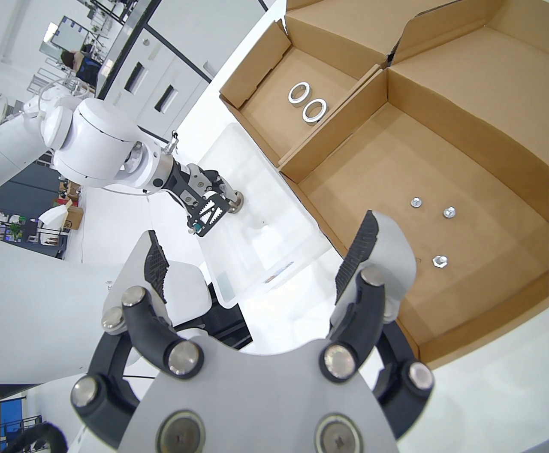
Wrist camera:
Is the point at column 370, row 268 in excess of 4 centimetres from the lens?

yes

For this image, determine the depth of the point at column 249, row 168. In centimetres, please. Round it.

48

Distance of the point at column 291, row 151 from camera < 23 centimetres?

no

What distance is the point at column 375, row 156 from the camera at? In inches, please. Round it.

13

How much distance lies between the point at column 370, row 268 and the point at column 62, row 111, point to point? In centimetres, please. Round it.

35

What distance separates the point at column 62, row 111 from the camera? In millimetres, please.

227

